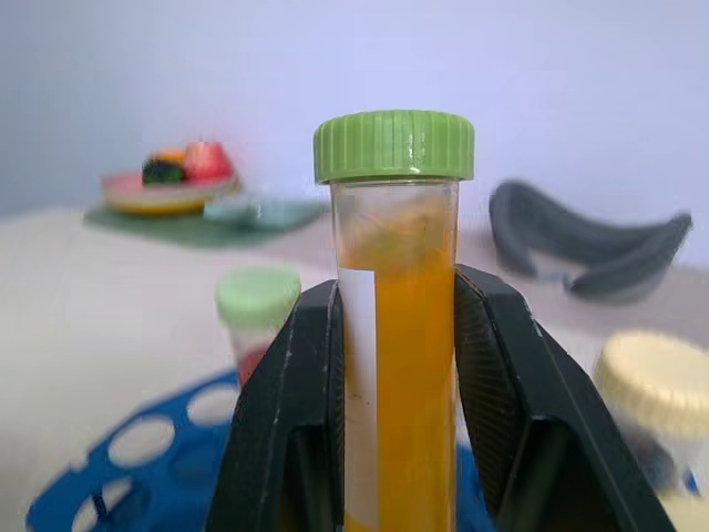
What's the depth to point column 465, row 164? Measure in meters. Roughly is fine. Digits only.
0.08
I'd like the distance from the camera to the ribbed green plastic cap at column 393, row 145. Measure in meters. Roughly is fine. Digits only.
0.08
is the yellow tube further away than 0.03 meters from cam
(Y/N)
Y
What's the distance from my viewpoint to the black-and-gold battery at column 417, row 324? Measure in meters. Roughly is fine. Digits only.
Not visible
